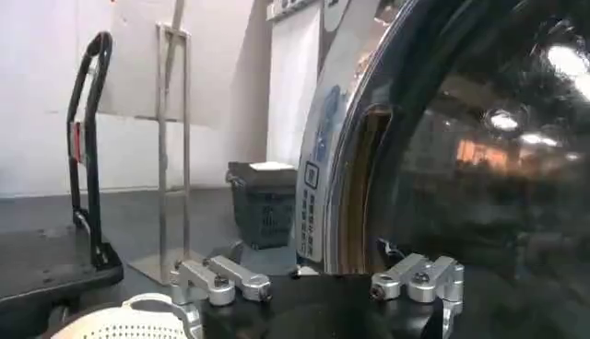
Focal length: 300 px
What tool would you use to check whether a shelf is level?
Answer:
A spirit level
How much farther into the scene does point (x=247, y=258) lie than point (x=142, y=78)? Give it in centimeters. A rough figure will do.
Answer:
29 cm
Which is nearer to us in this shot, the black hand cart at (x=88, y=138) or point (x=40, y=148)?
Answer:
the black hand cart at (x=88, y=138)
In this picture, how far from the camera is point (x=120, y=37)? Give it in centimeters. A rough figure will do.
Answer:
109 cm
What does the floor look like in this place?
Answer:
Plain and dark grey
Say which is nearer to the lens: point (x=168, y=26) or point (x=269, y=227).
Answer:
point (x=168, y=26)
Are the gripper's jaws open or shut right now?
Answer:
Open, with a wide gap
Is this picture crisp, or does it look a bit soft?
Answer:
It looks a bit soft, with fine details such as the small printed label hard to make out.
